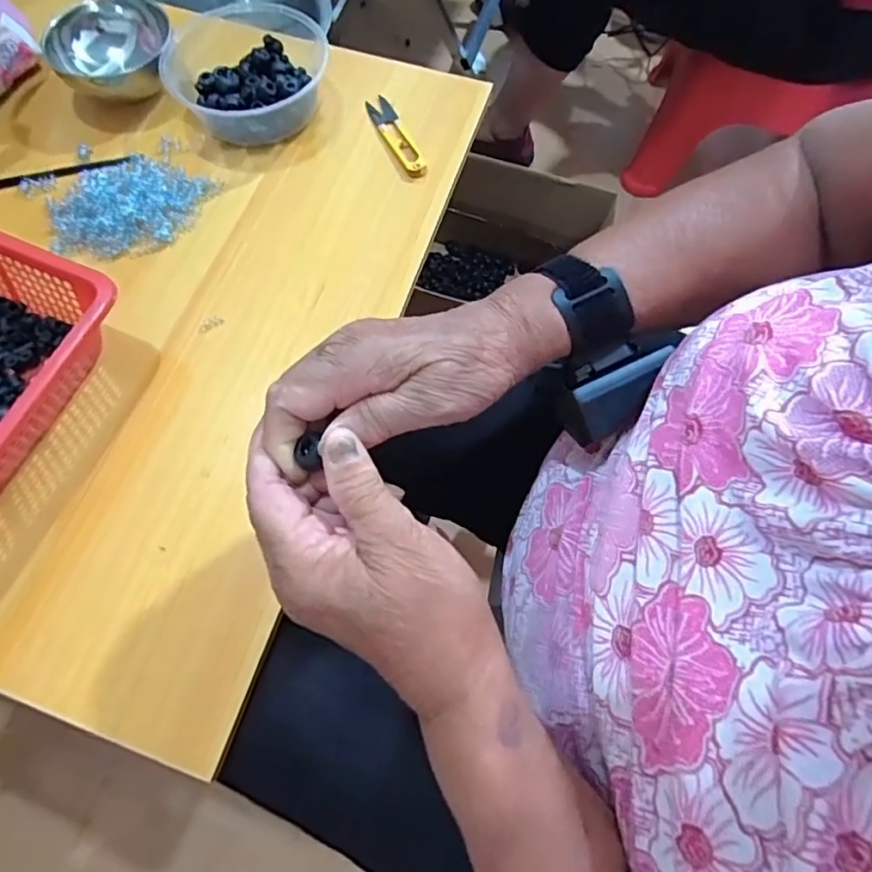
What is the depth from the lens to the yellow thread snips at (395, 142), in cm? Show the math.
Edges: (371, 102), (417, 178)
Physical size across the view ≈ 8.4 cm
Size in pixels = sqrt((417 - 371)^2 + (178 - 102)^2) = 89 px
Focal length ≈ 580 px
Depth = focal length * physical size / size in pixels = 580 * 8.4 / 89 = 54.7 cm
